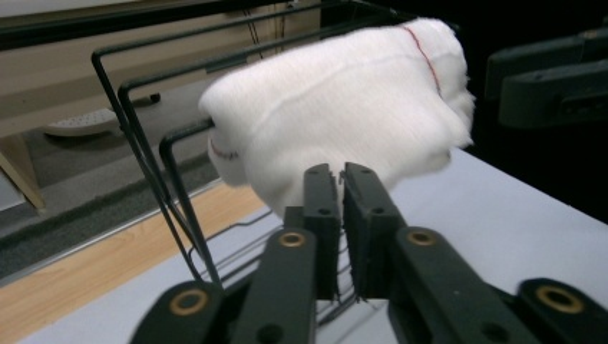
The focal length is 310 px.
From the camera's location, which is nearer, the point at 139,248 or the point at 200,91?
the point at 139,248

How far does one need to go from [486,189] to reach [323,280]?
0.475m

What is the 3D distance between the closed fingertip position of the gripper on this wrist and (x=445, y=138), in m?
0.053

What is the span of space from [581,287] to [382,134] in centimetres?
39.2

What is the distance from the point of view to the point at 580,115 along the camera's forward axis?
13.0 centimetres

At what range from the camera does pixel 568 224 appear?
0.416m

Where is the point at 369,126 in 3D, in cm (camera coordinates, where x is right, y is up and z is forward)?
(2.6, 1.7, 12.0)

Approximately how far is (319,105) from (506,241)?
403 millimetres

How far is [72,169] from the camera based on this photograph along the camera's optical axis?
136.0 cm

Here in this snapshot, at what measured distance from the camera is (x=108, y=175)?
1.340 meters

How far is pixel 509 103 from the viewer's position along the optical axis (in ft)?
0.450

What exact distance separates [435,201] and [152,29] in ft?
3.798

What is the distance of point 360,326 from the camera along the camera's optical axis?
0.317m

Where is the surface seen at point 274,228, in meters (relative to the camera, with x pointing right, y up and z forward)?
(-0.037, -0.075, 0.405)

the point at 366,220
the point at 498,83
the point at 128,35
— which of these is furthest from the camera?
the point at 128,35

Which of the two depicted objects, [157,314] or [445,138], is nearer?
[157,314]

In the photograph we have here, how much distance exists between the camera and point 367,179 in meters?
0.092

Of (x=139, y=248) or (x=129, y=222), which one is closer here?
(x=139, y=248)

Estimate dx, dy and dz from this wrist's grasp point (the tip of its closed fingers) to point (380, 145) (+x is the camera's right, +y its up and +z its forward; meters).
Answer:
(0.019, 0.016, 0.004)

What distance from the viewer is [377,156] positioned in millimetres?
114

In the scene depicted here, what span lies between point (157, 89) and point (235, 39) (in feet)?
1.316

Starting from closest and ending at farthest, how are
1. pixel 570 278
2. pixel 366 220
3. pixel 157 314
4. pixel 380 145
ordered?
pixel 157 314, pixel 366 220, pixel 380 145, pixel 570 278

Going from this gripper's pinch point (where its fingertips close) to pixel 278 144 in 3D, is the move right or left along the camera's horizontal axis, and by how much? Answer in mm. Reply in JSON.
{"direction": "left", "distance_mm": 18}

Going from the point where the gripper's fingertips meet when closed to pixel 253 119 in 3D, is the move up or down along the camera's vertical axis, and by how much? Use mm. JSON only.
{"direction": "up", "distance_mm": 23}

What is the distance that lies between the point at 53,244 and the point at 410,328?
1.370 meters

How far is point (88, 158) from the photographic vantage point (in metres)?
1.418

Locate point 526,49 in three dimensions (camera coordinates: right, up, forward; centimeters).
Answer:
(11.1, 6.1, 15.3)
